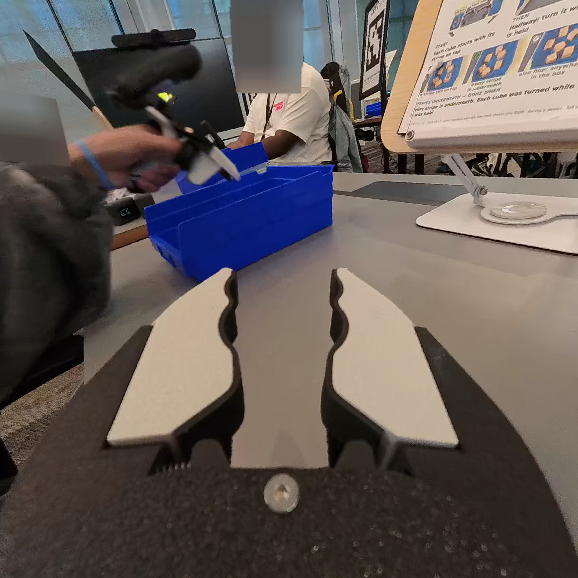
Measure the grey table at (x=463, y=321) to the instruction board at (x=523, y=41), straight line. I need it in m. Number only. 0.292
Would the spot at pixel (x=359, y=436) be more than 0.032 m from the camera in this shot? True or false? true
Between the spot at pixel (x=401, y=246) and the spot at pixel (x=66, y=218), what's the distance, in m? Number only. 0.442
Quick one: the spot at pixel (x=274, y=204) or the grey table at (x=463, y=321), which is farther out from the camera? spot at pixel (x=274, y=204)
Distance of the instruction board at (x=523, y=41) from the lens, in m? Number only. 0.300
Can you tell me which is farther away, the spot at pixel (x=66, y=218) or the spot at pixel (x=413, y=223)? spot at pixel (x=413, y=223)
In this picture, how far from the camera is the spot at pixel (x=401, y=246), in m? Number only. 0.416
